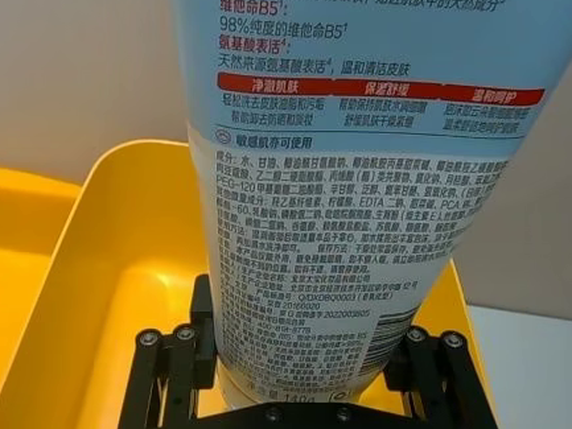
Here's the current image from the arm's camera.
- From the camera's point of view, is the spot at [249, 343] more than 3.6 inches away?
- yes
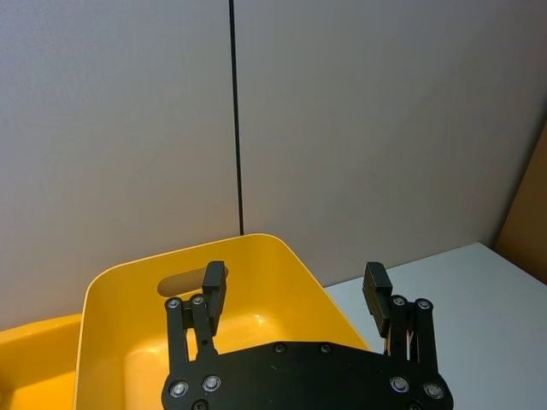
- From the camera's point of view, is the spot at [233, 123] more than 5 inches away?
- yes
